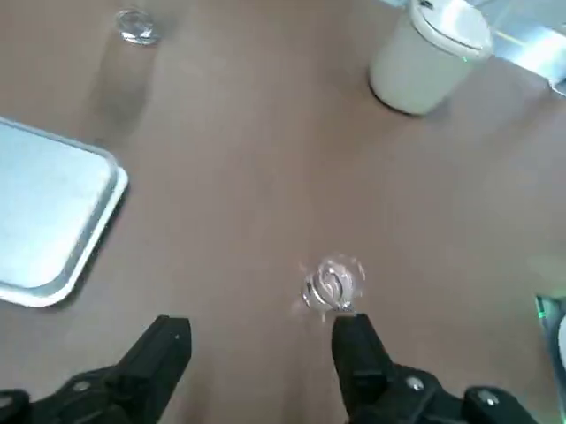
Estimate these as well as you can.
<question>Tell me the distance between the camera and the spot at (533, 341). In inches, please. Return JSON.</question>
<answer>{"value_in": 17.7}</answer>
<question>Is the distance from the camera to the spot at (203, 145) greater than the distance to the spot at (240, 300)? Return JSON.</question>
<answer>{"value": true}</answer>
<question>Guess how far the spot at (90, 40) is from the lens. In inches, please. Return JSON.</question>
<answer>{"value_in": 16.8}</answer>
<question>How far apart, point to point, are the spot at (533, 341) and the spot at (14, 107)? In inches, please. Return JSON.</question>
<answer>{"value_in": 26.8}</answer>
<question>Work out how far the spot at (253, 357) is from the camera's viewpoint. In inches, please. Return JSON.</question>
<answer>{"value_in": 12.9}</answer>
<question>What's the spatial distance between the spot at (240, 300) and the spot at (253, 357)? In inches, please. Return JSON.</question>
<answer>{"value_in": 2.2}</answer>
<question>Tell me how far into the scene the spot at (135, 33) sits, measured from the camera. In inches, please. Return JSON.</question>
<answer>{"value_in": 17.6}</answer>
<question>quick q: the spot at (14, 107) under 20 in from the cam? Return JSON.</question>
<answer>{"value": true}</answer>
